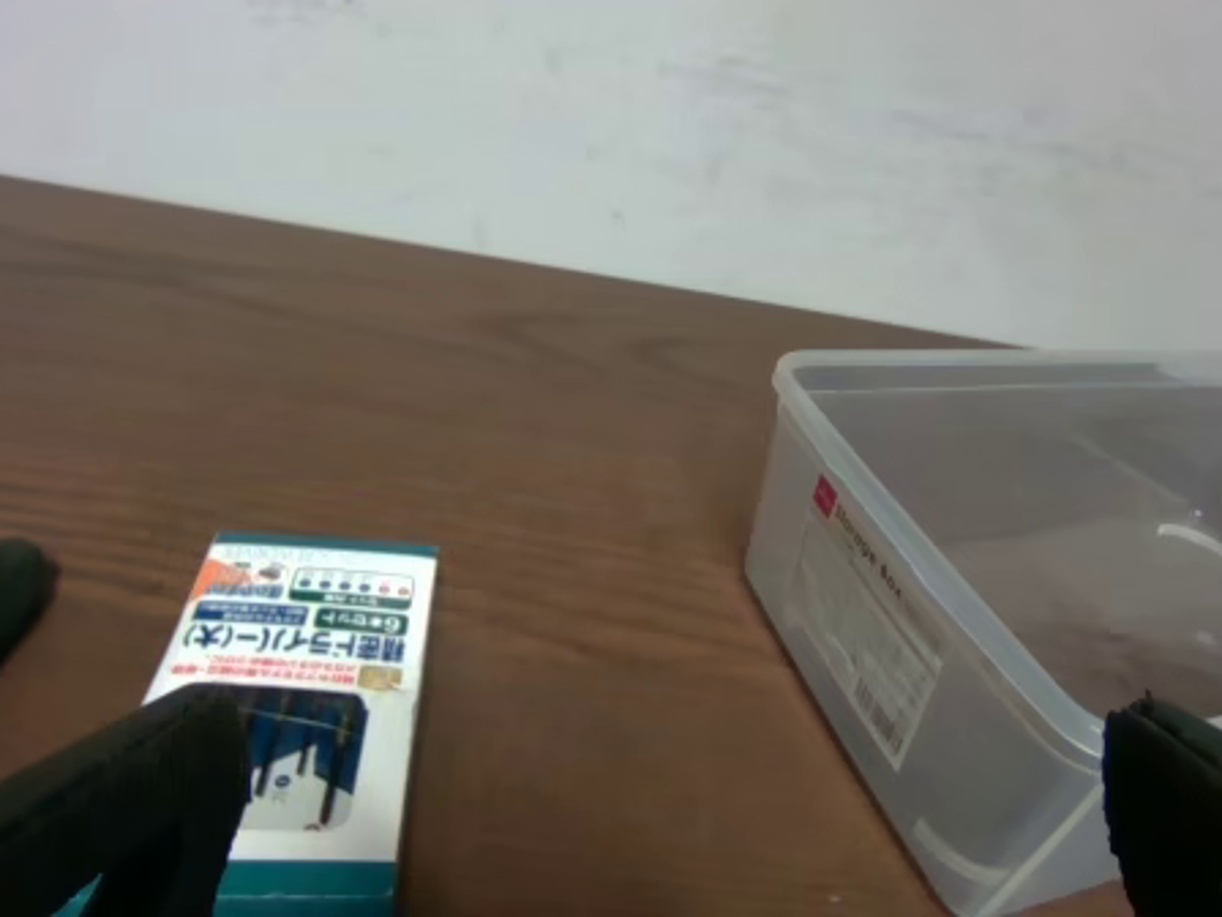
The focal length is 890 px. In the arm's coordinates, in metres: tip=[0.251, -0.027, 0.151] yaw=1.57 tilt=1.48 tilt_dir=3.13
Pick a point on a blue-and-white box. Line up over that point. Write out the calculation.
Blue-and-white box: pixel (298, 713)
Spot straight below the gripper: below the picture
Error right in the picture ≈ -0.082 m
Error up in the picture ≈ 0.109 m
Picture right, in the arm's axes = (cos(yaw), sin(yaw)) = (cos(1.57), sin(1.57)) = (0.001, 1.000)
Picture up, in the arm's axes = (-sin(yaw), cos(yaw)) = (-1.000, 0.001)
Move = error right × picture right + error up × picture up = -0.082 × (0.001, 1.000) + 0.109 × (-1.000, 0.001) = (-0.109, -0.082) m
New position = tip + move = (0.251, -0.027) + (-0.109, -0.082) = (0.142, -0.109) m
Distance to move = √((-0.109)² + (-0.082)²) = 0.136 m
Lined up to begin with (within 0.02 m)? 0.136 ≥ 0.02, so no
